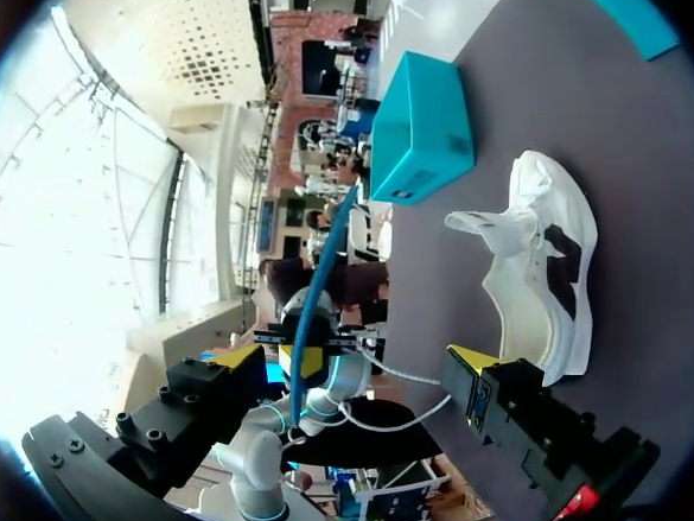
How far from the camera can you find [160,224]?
5.943 metres

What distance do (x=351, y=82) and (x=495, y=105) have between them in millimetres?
6554

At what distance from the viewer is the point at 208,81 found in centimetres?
483.3

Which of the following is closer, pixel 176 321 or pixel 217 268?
pixel 176 321

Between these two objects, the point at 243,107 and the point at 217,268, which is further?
the point at 217,268

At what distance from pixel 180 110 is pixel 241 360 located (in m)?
8.655

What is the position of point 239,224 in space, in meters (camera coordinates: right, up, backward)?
(-3.276, 1.070, -7.040)

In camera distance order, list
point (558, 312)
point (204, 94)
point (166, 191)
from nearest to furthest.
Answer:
point (558, 312) → point (204, 94) → point (166, 191)

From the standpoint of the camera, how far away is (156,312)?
18.727 feet

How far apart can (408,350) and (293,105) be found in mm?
7359

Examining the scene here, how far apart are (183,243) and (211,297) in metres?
1.909

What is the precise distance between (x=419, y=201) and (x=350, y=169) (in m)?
4.724

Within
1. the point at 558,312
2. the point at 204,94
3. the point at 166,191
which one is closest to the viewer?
the point at 558,312

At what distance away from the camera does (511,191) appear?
10.48 inches

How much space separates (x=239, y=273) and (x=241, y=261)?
412 mm

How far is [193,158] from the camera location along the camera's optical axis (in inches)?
248.40

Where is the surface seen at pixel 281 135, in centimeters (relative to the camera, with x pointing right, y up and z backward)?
(-187.0, 351.2, -628.9)

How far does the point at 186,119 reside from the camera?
5422mm

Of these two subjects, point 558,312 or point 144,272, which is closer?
point 558,312

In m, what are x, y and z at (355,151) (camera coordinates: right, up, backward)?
(0.160, 2.257, -4.832)

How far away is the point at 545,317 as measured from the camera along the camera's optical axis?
18.7 centimetres

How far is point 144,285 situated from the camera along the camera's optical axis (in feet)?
17.371

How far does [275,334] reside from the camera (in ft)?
1.020
